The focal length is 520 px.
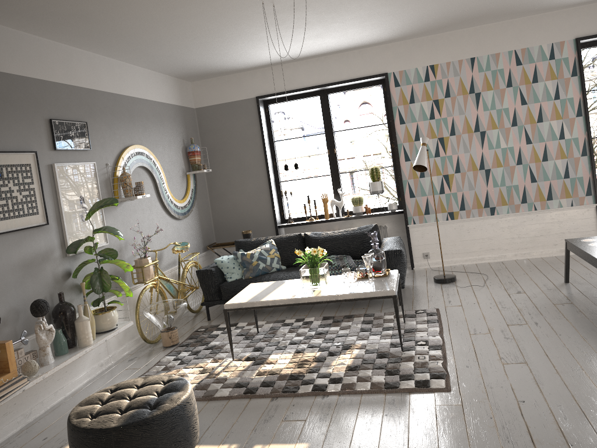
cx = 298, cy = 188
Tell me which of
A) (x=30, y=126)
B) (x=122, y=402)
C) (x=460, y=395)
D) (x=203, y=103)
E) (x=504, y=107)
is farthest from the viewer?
(x=203, y=103)

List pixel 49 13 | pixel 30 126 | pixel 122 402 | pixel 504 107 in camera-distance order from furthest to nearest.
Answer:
pixel 504 107
pixel 30 126
pixel 49 13
pixel 122 402

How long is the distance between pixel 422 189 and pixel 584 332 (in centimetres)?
311

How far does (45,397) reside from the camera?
3986mm

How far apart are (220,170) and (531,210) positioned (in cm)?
421

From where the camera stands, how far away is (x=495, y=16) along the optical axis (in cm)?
611

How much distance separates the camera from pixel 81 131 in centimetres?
481

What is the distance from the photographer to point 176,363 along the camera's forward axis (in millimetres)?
4570

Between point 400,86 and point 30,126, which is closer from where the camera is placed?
point 30,126

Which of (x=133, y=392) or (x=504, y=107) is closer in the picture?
(x=133, y=392)

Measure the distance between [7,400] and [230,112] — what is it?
480cm

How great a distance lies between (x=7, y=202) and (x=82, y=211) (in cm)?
85

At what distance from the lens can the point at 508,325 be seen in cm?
431

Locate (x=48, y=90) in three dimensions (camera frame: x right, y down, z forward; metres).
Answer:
(-2.17, -0.85, 4.48)

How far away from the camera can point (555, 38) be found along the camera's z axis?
6.31m

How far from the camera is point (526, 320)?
437 cm

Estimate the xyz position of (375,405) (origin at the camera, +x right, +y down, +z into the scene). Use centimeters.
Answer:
(49, 137, 327)

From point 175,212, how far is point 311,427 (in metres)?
3.82

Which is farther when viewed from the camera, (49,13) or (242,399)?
(49,13)

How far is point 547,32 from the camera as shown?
6.33 metres

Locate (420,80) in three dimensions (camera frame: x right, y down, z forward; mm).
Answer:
(1588, -1403, 6708)

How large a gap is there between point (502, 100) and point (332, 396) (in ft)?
15.0

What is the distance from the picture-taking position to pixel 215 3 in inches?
168
